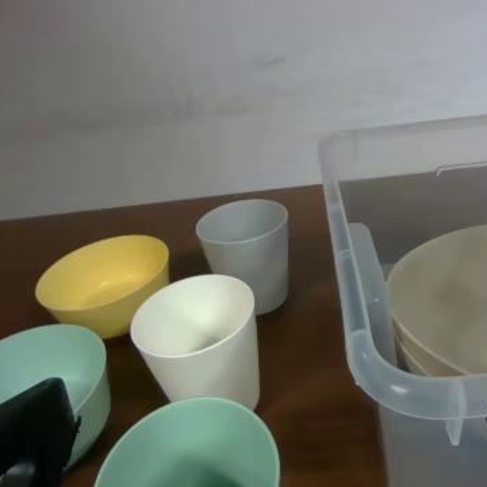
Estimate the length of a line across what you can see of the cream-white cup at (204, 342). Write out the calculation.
Real size ≈ 7.0 cm
Opposite edges: (136, 346), (256, 340)
Size in pixels = √((256 − 136)² + (346 − 340)²) = 120 px
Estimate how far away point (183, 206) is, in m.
0.615
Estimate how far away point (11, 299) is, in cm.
46.3
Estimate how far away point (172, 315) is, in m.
0.296
